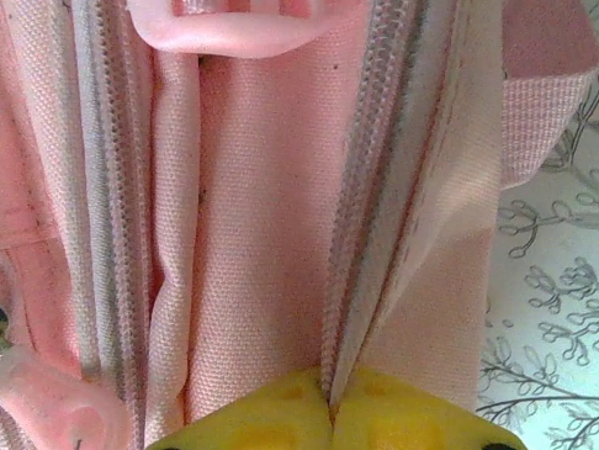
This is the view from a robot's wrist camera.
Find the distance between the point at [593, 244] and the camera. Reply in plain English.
Seen from the camera, the point at [593, 244] lies at a depth of 12.5 cm.
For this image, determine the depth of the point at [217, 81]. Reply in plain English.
Relative to the camera, the point at [217, 81] sits at a depth of 8.8 cm.
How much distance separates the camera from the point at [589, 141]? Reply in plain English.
Looking through the camera, the point at [589, 141] is about 12.1 cm away.
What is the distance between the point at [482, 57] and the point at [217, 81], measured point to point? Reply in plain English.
The 3D distance between the point at [482, 57] and the point at [217, 81] comes to 4.7 cm.
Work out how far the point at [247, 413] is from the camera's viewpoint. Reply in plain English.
From where the picture was taken, the point at [247, 413] is about 7.4 cm away.
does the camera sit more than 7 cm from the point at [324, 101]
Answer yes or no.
yes
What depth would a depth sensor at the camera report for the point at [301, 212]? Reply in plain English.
The point at [301, 212] is at a depth of 9.1 cm.
